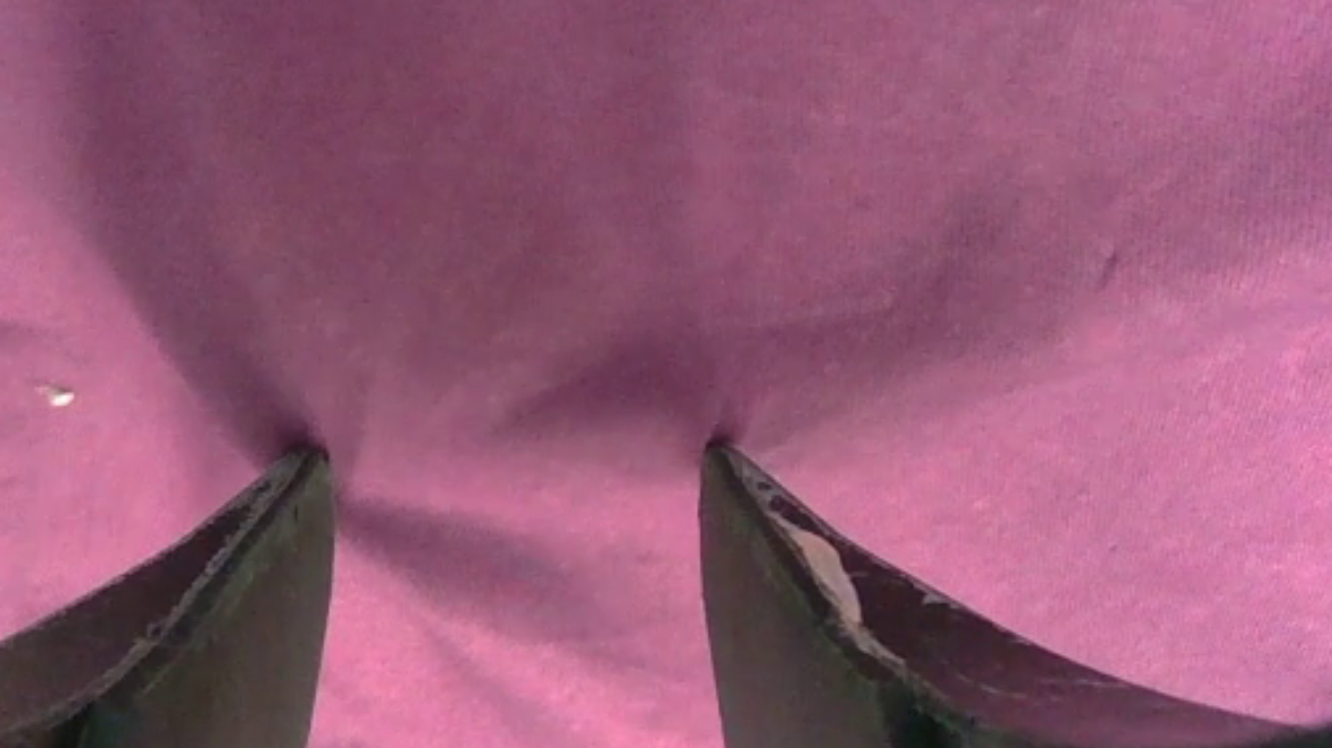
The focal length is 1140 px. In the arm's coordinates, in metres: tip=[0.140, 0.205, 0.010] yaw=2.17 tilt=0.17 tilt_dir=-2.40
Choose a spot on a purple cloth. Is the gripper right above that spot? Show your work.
Purple cloth: pixel (762, 11)
Going straight down, the gripper lands at: (512, 436)
Error right in the picture ≈ 0.026 m
Error up in the picture ≈ 0.060 m
Picture right, in the arm's axes = (cos(yaw), sin(yaw)) = (cos(2.17), sin(2.17)) = (-0.564, 0.826)
Picture up, in the arm's axes = (-sin(yaw), cos(yaw)) = (-0.826, -0.564)
Move = error right * picture right + error up * picture up = 0.026 * (-0.564, 0.826) + 0.060 * (-0.826, -0.564) = (-0.064, -0.012) m
Goal = tip + move = (0.140, 0.205) + (-0.064, -0.012) = (0.076, 0.193) m
Distance to move = sqrt((-0.064)^2 + (-0.012)^2) = 0.065 m
Lined up (within 0.02 m)? 0.065 >= 0.02, so no
